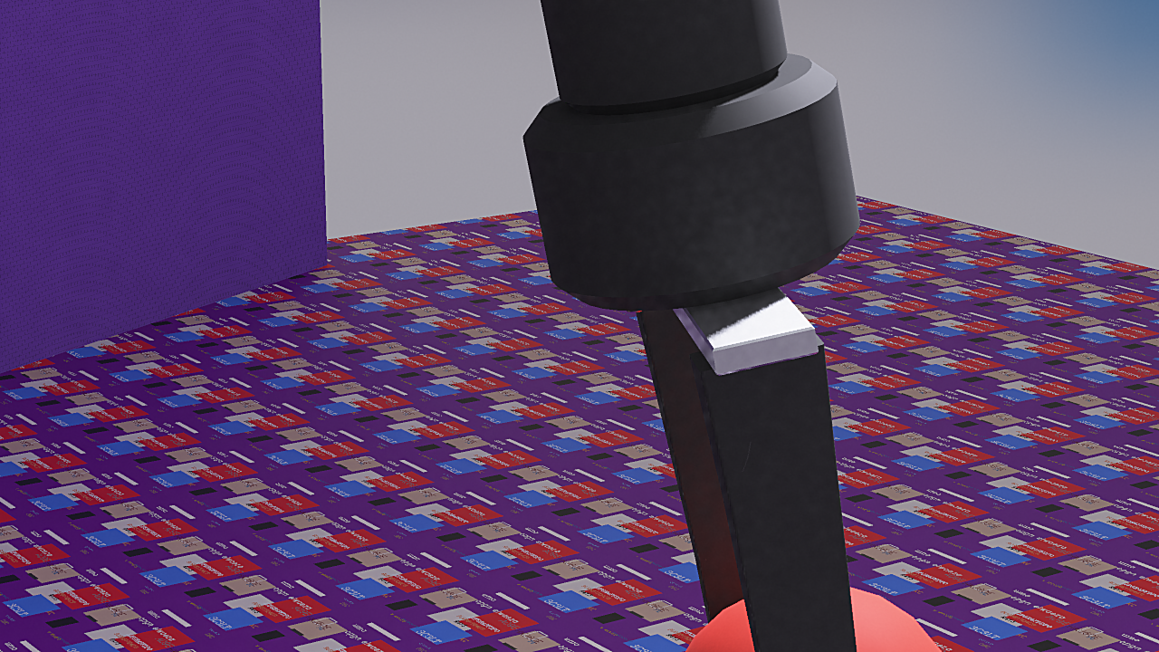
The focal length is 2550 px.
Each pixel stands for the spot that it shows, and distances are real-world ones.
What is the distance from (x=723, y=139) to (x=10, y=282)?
4.628m

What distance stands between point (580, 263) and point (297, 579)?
3.362m

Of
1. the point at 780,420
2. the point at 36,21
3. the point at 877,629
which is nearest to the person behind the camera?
the point at 780,420

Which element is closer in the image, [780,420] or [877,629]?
[780,420]

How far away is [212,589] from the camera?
3.825 meters

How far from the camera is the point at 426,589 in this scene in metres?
3.820

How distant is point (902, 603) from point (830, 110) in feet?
10.686

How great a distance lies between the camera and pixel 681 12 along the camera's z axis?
1.775 feet

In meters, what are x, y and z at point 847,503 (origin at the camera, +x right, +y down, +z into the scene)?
(0.443, 0.293, 4.214)

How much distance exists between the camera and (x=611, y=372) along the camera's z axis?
5013 millimetres

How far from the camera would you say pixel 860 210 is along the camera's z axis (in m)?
6.527

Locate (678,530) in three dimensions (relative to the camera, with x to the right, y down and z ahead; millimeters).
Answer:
(159, 328, 4083)

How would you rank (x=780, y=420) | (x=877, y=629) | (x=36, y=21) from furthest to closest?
(x=36, y=21), (x=877, y=629), (x=780, y=420)

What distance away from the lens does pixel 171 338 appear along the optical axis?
5.291m

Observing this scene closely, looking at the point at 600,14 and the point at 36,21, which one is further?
the point at 36,21

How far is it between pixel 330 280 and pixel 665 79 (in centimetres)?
528.3

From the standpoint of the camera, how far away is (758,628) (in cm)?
55.2

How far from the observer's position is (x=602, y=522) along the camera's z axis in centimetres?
412.0

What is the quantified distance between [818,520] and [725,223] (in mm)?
66

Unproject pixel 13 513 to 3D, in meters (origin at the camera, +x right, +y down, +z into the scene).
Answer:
(-0.930, 0.308, 4.178)

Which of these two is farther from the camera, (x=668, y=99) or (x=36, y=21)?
(x=36, y=21)

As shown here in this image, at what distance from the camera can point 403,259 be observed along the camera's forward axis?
6.000 metres
